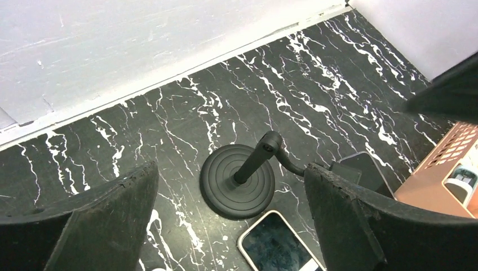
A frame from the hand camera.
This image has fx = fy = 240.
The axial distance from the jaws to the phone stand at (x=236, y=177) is 9.2 centimetres.
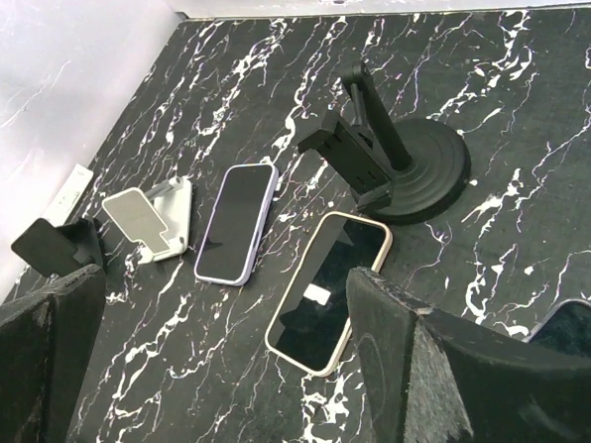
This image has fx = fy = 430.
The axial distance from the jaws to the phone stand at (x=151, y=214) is 25.8 centimetres.
